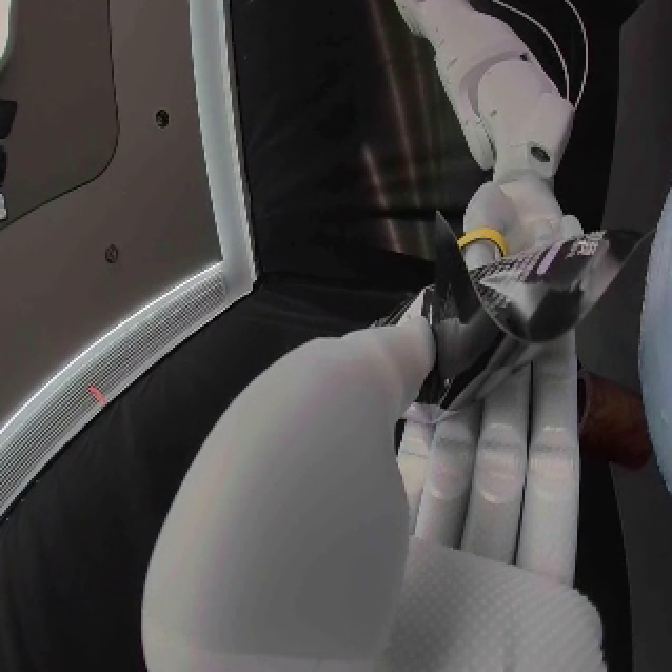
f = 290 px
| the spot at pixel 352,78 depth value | 42.6in. |
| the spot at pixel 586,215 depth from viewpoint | 31.7in. |
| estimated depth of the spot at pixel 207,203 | 52.8in. |
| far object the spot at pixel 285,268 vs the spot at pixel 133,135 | The spot at pixel 285,268. |
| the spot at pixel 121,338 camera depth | 42.2in. |
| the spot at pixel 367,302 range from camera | 52.6in. |
